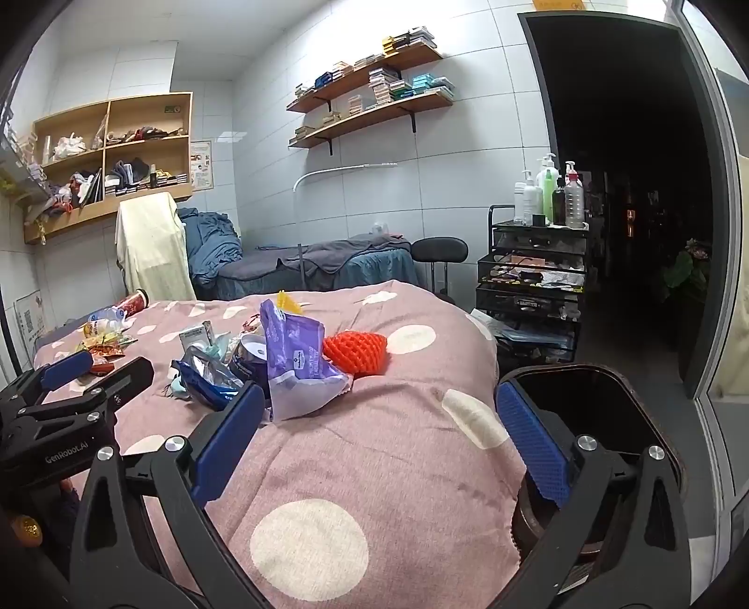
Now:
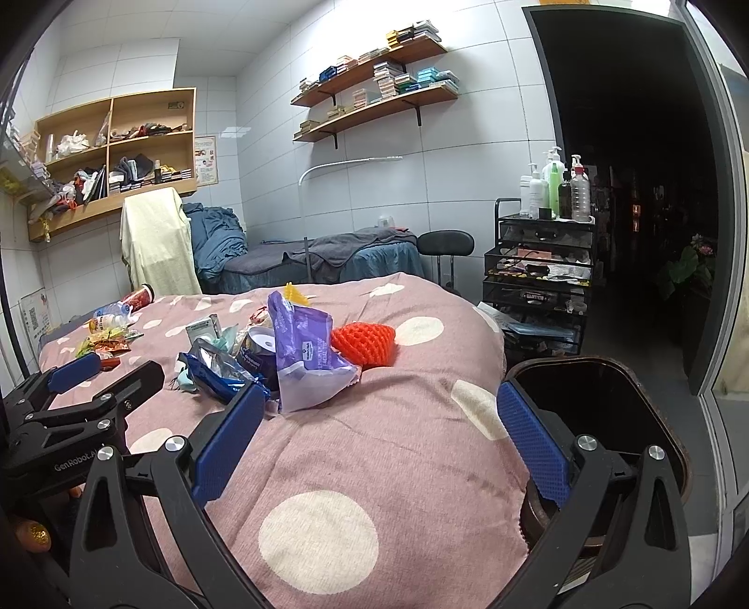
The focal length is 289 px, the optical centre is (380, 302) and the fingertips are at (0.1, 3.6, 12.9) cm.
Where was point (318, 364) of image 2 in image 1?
[309, 373]
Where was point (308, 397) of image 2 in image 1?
[300, 406]
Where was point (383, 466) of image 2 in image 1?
[373, 476]
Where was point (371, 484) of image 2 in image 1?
[361, 493]
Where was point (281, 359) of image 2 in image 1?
[272, 368]
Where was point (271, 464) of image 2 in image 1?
[263, 472]
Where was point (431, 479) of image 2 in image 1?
[422, 488]
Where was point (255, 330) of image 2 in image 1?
[247, 337]
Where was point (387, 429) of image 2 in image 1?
[378, 439]
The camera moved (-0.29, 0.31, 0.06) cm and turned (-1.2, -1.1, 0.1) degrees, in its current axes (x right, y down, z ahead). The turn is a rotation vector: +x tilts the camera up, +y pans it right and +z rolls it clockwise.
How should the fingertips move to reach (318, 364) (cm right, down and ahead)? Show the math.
Same point in image 1: (309, 373)
Lens distortion: small
With the camera's turn undone = (309, 373) rotated by (1.2, 1.1, -0.1) degrees = (315, 366)
Parallax in x = 315 - 318 = -3 px, too small to triangulate
Depth by eye ≈ 24.2 cm
Right of the camera ≈ -5.4 cm
Down from the camera ≈ 5.4 cm
From the fingertips = (right, down, depth) - fingertips = (-5.4, 5.4, 24.2) - (0.1, 3.6, 12.9) = (-5.5, 1.8, 11.3) cm
Between the fingers? no
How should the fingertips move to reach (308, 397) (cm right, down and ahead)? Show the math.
Same point in image 1: (300, 406)
Lens distortion: small
With the camera's turn undone = (300, 406) rotated by (1.2, 1.1, -0.1) degrees = (307, 399)
Parallax in y = 399 - 397 = 2 px, too small to triangulate
Depth by eye ≈ 23.4 cm
Right of the camera ≈ -6.2 cm
Down from the camera ≈ 8.2 cm
From the fingertips = (right, down, depth) - fingertips = (-6.2, 8.2, 23.4) - (0.1, 3.6, 12.9) = (-6.3, 4.6, 10.5) cm
Between the fingers? no
